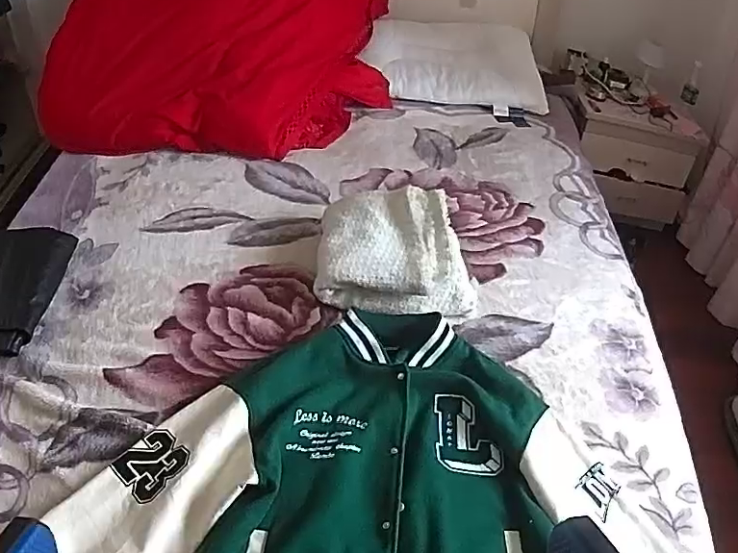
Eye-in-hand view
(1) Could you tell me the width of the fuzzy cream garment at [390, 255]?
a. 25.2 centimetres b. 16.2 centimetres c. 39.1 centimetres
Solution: a. 25.2 centimetres
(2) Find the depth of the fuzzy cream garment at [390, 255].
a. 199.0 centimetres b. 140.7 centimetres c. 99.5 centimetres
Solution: c. 99.5 centimetres
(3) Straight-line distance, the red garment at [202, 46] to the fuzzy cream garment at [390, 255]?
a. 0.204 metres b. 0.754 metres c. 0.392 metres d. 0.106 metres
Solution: b. 0.754 metres
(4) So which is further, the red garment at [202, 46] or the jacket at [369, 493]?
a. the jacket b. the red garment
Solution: b. the red garment
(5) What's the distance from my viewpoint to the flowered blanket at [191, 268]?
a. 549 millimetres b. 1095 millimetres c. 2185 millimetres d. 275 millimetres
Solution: b. 1095 millimetres
